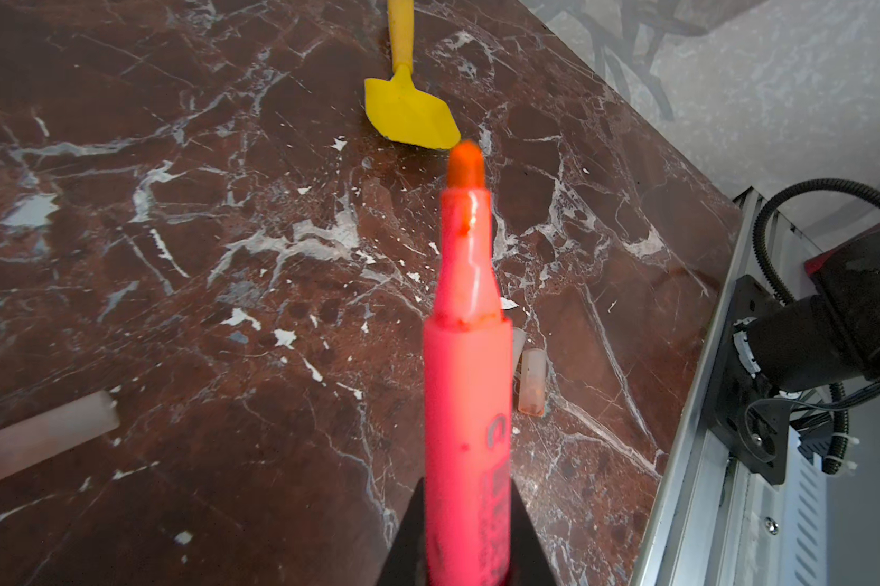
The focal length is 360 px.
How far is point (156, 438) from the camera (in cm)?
14.7
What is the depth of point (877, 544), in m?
0.281
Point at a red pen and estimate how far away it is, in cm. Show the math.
Location: (469, 330)
Edge pixels: (424, 377), (512, 377)
Size in pixels = 512 − 424 = 88 px
Actual size ≈ 1.3 cm
Depth = focal length × actual size ÷ size in pixels = 360 × 1.3 ÷ 88 = 5.3 cm
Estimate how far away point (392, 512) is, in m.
0.167
